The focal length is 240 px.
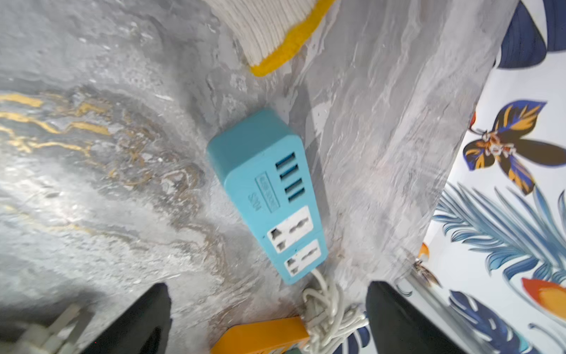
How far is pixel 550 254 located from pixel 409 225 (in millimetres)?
175

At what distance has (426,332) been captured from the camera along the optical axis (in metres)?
0.076

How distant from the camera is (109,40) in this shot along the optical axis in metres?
0.087

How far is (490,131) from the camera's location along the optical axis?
32.5 cm

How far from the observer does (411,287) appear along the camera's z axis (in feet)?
2.371

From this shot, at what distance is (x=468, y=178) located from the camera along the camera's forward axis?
39.6 cm

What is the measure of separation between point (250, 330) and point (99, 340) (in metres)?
0.267

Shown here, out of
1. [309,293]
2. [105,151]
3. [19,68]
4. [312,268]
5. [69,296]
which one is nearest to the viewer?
[19,68]

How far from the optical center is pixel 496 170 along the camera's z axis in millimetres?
349

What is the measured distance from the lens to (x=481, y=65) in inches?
9.37

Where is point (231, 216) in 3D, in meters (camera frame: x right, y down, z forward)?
(-0.040, 0.028, 0.181)

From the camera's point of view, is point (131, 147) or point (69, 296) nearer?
point (131, 147)

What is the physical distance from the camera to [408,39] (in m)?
0.168

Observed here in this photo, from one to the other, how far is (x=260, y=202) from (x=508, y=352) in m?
0.750

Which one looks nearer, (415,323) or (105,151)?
(415,323)

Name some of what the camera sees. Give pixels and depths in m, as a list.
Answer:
- power strip [260,169]: 0.125 m
- glove [268,12]: 0.103 m

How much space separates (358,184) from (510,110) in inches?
8.48

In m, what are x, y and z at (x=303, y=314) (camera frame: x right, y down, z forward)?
(0.032, 0.209, 0.399)
